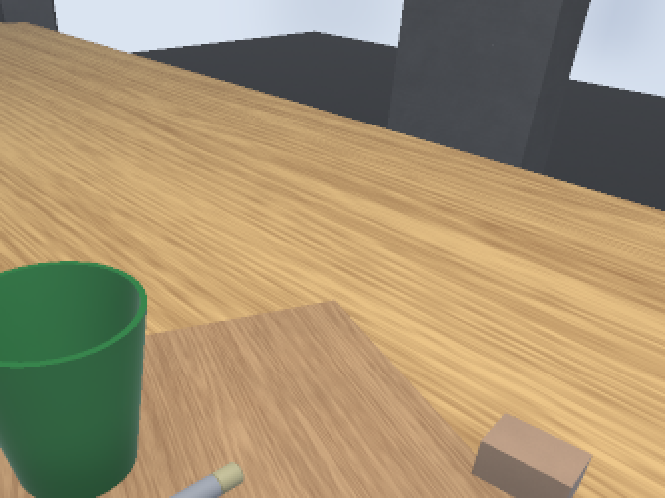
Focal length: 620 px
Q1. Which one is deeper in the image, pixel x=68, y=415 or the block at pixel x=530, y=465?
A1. The block at pixel x=530, y=465 is further away.

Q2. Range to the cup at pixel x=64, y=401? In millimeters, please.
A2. The camera is 212 mm from the cup at pixel x=64, y=401.

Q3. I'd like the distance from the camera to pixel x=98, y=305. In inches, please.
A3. Close to 10.7 in.

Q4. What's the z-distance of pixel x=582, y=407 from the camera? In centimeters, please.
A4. Roughly 33.8 cm.

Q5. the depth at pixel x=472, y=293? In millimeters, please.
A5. 442 mm or so.

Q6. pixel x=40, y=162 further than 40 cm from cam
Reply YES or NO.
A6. YES.

